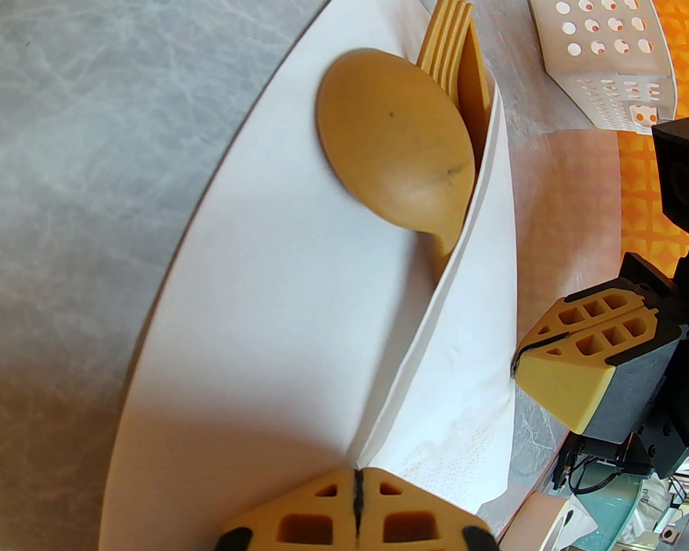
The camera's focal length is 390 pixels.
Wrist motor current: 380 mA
Question: how much farther is pixel 371,272 compared to pixel 236,223
Reply in plain English.
Answer: About 25 millimeters further away.

Question: please estimate depth for the tan spoon at 396,153
Reply in plain English.
Answer: That's 72 millimeters.

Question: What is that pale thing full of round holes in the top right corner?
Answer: A perforated basket or container.

Question: Calculate the distance from pixel 512,493 to the tan spoon at 396,153. Reply in plain English.
Answer: Somewhere around 254 millimeters.

Question: Which object, pixel 623,161 or pixel 212,433, has more distance to the camera? Reply in plain English.
Answer: Looks like pixel 623,161.

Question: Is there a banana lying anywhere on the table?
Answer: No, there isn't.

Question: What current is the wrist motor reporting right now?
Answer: The wrist motor is reporting a current of 380 mA.

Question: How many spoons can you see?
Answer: One.

